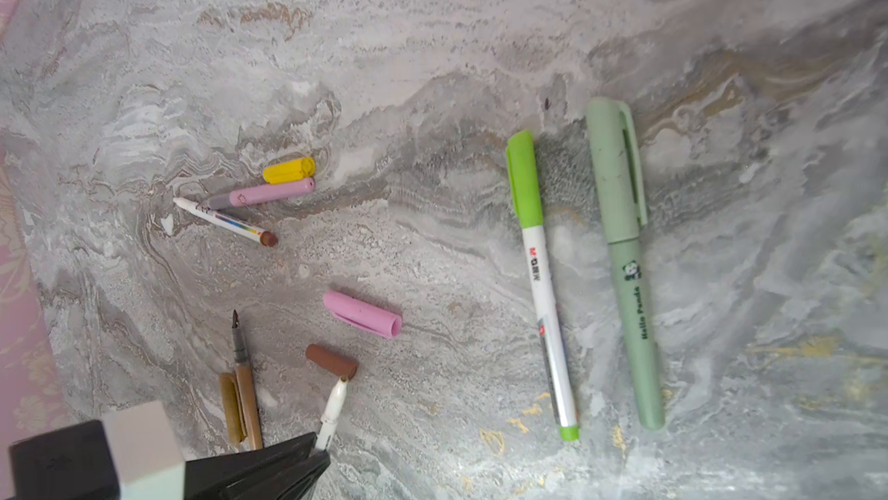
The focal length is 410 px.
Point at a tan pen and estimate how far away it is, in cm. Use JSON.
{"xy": [243, 371], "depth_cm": 34.4}
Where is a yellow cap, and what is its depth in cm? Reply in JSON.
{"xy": [300, 168], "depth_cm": 27.3}
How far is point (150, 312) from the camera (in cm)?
43.1
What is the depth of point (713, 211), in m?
0.168
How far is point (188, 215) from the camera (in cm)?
37.0
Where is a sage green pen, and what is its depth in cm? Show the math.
Pixel: (608, 115)
Opposite edges: (606, 98), (655, 429)
Apparent size = √((655 - 606)² + (429 - 98)²) = 335 px
Physical size ≈ 13.5 cm
Distance = focal length × physical size / apparent size = 410 × 13.5 / 335 = 16.5 cm
